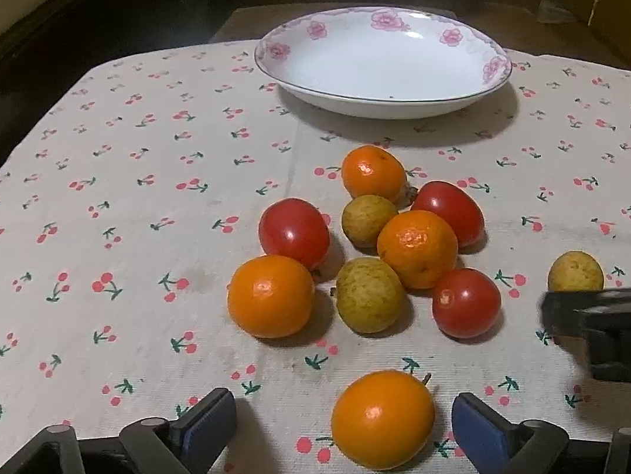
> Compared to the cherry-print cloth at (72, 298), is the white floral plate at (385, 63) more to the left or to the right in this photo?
right
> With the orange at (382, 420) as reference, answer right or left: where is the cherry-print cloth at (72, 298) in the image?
left
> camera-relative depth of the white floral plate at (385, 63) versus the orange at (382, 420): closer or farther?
farther
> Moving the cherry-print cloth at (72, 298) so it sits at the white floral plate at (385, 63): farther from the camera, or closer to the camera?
farther
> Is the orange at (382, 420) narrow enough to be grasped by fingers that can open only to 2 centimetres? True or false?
False.
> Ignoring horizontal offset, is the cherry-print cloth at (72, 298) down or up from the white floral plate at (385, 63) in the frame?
down
